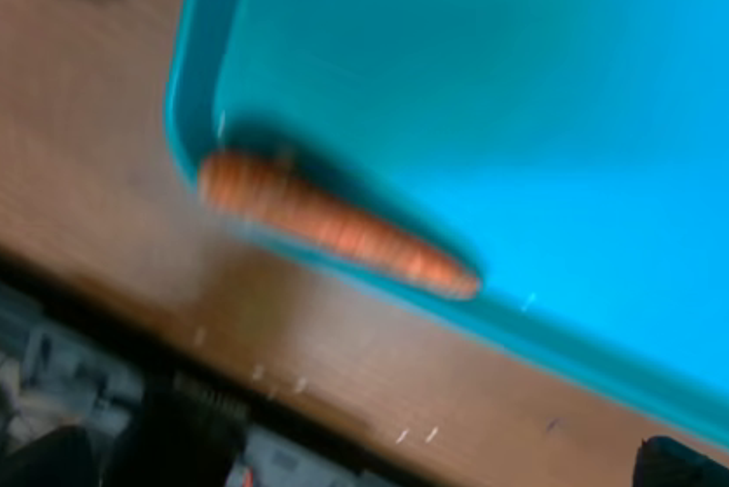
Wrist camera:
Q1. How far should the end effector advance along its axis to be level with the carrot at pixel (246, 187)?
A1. ~0.136 meters

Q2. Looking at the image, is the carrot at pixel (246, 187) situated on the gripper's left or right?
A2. Left

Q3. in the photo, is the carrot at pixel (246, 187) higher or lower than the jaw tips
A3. Higher

